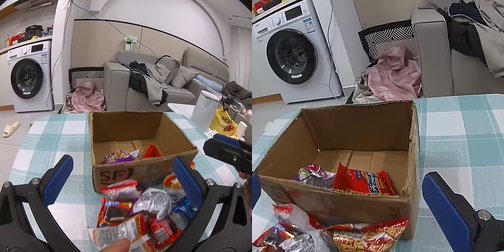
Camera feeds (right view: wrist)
viewer distance to the checked tablecloth @ x=492, y=154	1 ft
the point at x=460, y=41 camera depth	3 ft
measured distance the noodle snack bag @ x=364, y=243 to the point at x=269, y=106	8 ft
depth to the point at x=252, y=36	5 ft
closer to camera (the red packet @ x=364, y=179 vs the noodle snack bag @ x=364, y=243)	The noodle snack bag
point-to-point distance the checked tablecloth @ x=492, y=154–the point at x=303, y=249	1 ft
farther of the point at x=303, y=249 and the point at x=267, y=105	The point at x=267, y=105
depth to the point at x=395, y=35	6 ft
